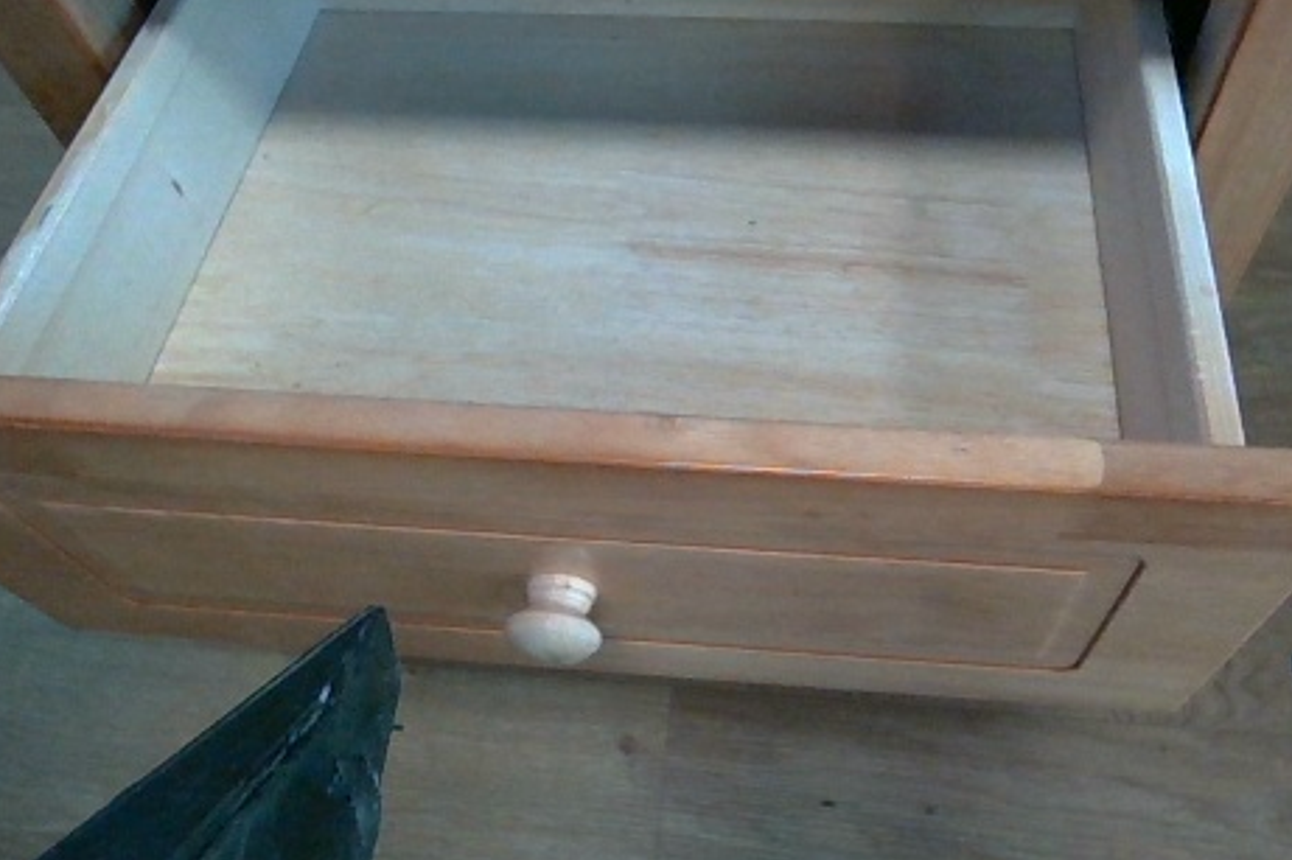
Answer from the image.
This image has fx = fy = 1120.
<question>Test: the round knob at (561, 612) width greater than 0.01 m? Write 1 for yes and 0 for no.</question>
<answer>1</answer>
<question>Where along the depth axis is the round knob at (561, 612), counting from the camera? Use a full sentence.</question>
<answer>Relative to the camera, the round knob at (561, 612) sits at a depth of 29 cm.</answer>
